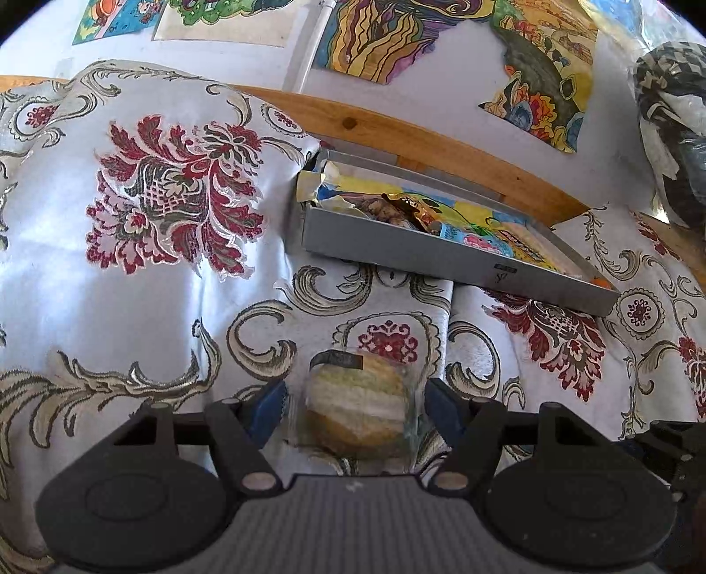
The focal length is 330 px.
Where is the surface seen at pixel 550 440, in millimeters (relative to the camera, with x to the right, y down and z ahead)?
(50, 35, 69)

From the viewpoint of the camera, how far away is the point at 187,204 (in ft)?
0.644

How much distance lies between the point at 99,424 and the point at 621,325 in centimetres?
46.4

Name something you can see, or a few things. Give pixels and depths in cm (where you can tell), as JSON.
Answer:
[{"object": "clear-wrapped round cake", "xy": [358, 406]}, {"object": "floral cloth", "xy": [133, 287], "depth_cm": 14.4}]

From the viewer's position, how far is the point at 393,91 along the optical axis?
456 mm

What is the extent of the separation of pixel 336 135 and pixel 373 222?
26.9 cm

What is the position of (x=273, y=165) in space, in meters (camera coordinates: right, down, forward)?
(-0.075, -0.127, 0.269)

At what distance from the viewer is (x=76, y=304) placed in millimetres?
113

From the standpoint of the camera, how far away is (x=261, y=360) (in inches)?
6.85

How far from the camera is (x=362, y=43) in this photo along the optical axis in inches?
16.22

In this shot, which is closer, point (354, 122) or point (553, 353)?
point (553, 353)

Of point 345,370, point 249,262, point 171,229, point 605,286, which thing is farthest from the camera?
point 605,286

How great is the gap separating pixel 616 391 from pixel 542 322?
0.347ft

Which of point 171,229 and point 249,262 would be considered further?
point 249,262

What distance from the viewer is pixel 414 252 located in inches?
9.82

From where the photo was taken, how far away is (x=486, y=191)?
0.476 m

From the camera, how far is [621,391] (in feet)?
0.750

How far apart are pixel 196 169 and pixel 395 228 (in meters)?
0.161
